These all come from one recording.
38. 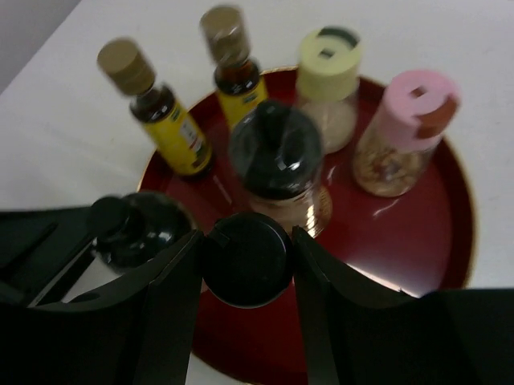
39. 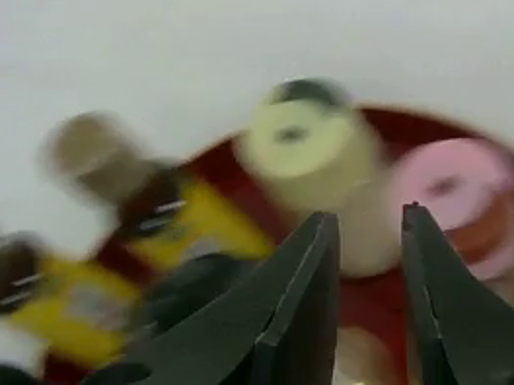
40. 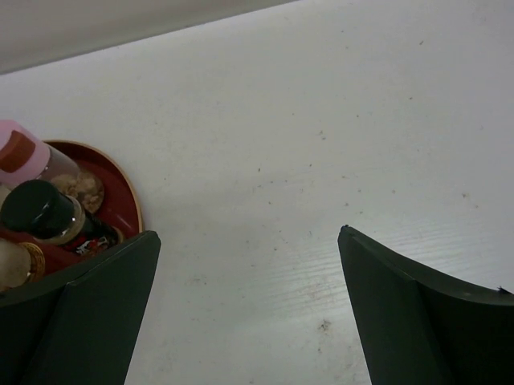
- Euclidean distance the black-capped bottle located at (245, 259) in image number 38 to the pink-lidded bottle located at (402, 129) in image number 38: 5.7 inches
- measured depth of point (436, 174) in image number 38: 11.5 inches
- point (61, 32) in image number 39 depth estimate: 22.3 inches
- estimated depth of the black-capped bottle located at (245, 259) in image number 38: 5.3 inches
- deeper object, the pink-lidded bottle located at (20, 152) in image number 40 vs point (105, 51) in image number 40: point (105, 51) in image number 40
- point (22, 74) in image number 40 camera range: 18.6 inches
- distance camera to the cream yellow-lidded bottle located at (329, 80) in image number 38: 8.9 inches
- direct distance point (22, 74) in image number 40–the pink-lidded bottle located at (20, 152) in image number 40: 12.5 inches
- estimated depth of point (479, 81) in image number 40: 13.2 inches
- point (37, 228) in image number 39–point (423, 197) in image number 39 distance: 11.4 inches
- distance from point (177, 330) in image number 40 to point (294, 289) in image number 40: 4.2 inches
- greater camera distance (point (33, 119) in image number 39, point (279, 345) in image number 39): point (33, 119) in image number 39
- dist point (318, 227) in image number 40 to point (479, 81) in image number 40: 9.5 inches
